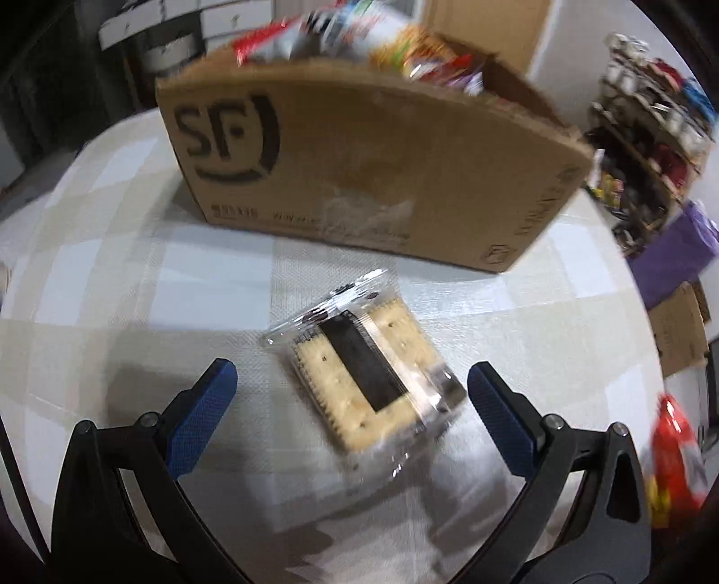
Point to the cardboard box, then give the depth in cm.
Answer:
(360, 157), 11.3 cm

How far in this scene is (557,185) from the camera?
0.323ft

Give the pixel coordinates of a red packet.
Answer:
[674,454]

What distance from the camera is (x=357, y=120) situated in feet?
0.319

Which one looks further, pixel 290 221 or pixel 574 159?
pixel 290 221

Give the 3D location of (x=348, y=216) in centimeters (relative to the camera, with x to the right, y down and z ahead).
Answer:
(-0.2, -3.7, 15.0)

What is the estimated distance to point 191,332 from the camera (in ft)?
0.490

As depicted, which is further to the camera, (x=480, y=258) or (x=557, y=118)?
(x=480, y=258)

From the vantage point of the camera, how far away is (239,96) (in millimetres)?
90

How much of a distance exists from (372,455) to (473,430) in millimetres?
60

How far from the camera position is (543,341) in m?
0.162

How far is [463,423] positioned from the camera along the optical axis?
0.134m

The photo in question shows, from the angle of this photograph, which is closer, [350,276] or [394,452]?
[394,452]

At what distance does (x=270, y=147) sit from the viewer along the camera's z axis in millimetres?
113

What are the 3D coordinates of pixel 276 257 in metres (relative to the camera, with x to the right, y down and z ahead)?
(-0.050, -0.018, 0.179)

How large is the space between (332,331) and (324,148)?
8.5 centimetres

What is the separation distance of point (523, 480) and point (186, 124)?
0.901 ft

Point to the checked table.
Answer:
[113,292]

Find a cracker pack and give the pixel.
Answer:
[360, 373]

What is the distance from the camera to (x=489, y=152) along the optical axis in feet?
0.318

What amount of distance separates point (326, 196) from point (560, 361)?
0.640 feet
